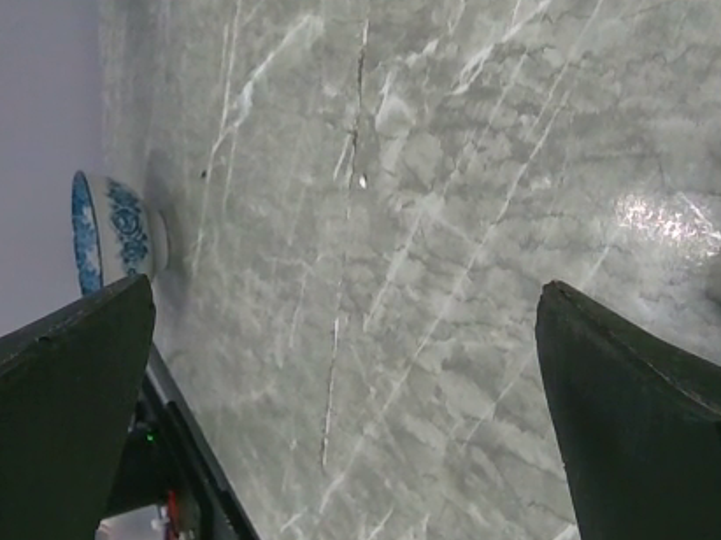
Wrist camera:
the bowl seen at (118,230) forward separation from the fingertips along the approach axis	0.214 meters
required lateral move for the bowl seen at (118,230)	Left
